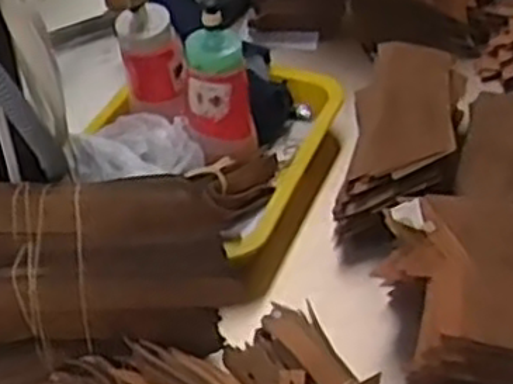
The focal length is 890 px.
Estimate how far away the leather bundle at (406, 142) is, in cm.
76.2
